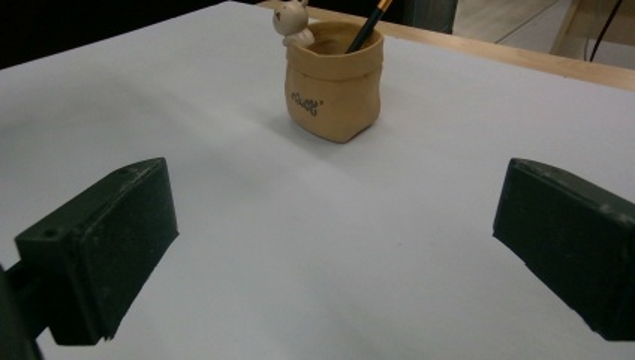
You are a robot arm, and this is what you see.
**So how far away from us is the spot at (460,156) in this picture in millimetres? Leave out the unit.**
252

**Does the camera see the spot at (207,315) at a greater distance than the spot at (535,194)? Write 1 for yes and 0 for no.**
1

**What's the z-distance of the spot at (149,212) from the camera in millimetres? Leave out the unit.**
78

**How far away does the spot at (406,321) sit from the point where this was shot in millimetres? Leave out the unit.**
163

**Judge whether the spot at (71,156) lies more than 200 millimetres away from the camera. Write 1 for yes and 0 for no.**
1

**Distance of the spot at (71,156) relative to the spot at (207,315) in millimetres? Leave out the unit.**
227

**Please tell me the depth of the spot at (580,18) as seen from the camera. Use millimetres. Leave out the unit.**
1199

